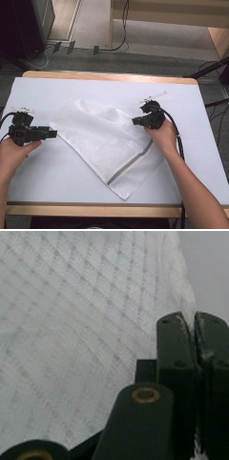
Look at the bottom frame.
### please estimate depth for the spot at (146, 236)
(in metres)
0.146

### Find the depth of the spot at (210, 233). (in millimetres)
135

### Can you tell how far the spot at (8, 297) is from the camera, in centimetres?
16.6

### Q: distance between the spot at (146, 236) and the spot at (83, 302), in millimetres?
40

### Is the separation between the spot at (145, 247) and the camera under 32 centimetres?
Yes

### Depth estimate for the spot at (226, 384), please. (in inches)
2.9

